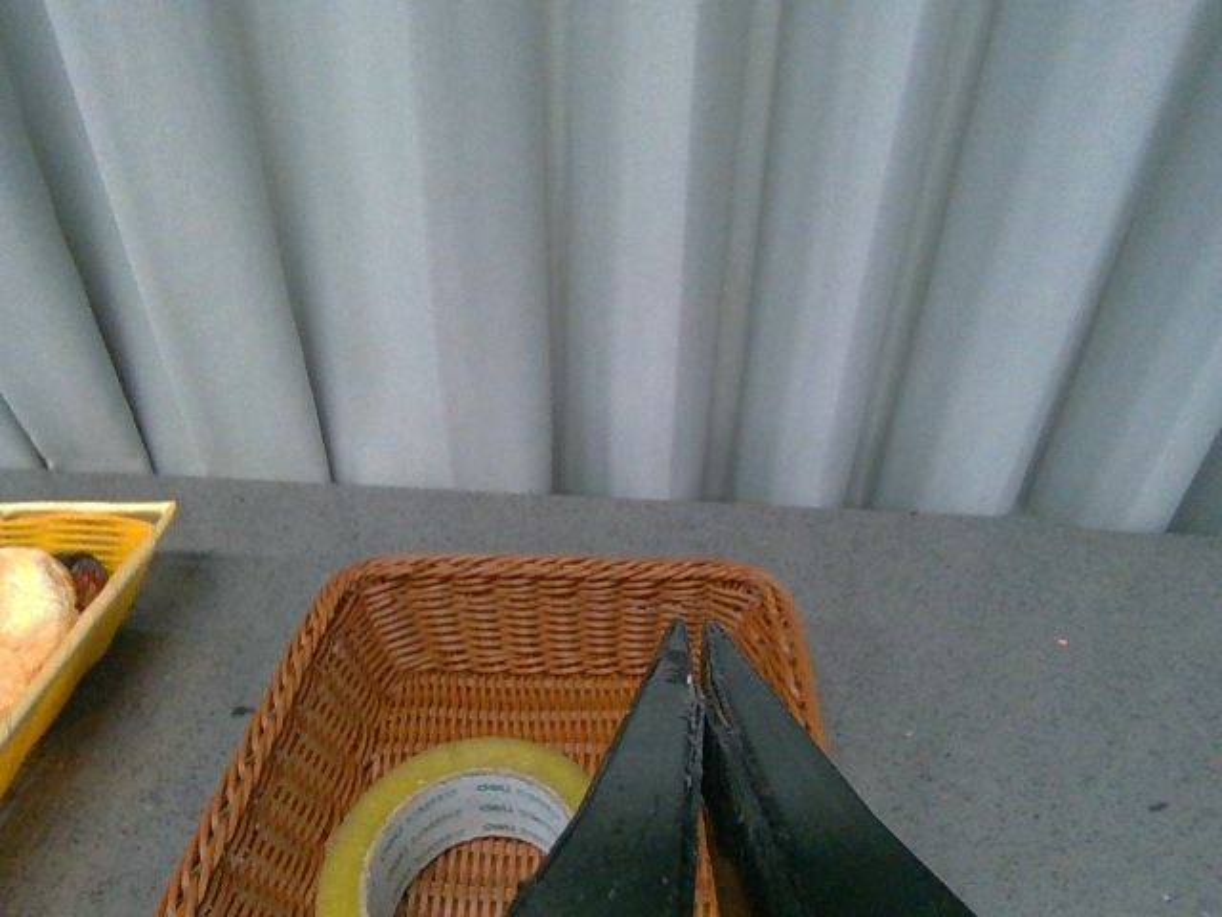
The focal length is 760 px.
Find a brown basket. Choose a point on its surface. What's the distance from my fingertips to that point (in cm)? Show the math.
Where the fingertips would meet: pixel (671, 638), depth ≈ 10.0 cm
Brown basket: pixel (413, 654), depth ≈ 41.5 cm
Forward = object depth − fingertip depth = 41.5 − 10.0 = 31.5 cm
Right of the fingertips ≈ -11.6 cm
Down from the fingertips ≈ 8.0 cm
Total distance = √(forward² + right² + down²) = √(31.5² + (-11.6)² + 8.0²) = 34.5 cm
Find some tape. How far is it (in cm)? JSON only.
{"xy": [472, 788], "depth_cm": 31.1}
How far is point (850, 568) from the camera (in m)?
0.525
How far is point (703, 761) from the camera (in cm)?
8.2
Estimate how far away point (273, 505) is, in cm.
57.6
